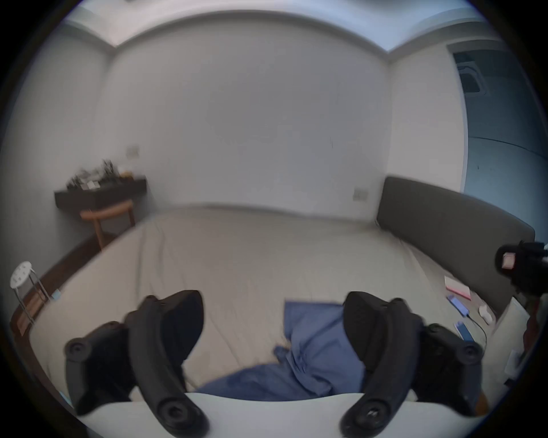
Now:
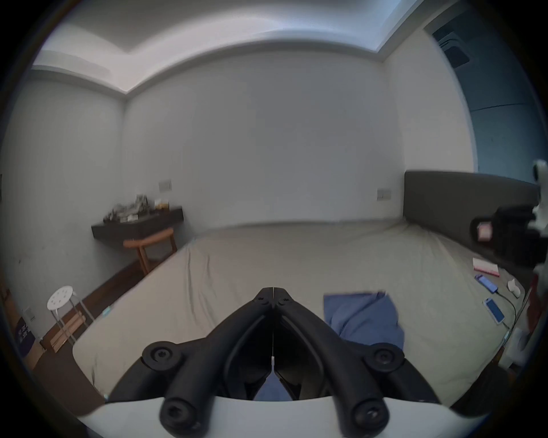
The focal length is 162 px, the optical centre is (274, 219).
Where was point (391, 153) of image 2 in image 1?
[376, 156]
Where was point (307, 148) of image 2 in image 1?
[289, 134]
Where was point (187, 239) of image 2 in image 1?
[146, 214]
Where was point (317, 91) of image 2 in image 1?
[314, 78]
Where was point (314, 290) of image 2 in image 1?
[274, 292]
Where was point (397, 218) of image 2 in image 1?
[370, 221]
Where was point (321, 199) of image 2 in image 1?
[294, 189]
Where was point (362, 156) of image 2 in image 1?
[346, 153]
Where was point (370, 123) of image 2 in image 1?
[361, 122]
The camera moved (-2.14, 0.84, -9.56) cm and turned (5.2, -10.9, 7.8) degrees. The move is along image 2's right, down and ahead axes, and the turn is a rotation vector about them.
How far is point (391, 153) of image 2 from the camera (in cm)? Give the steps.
Same point in image 1: (376, 156)
Lens distortion: too large to triangulate
Depth by eye ~ 125.3 cm
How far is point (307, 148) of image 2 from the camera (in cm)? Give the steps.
Same point in image 1: (289, 134)
Lens distortion: too large to triangulate
Depth by eye ~ 131.1 cm
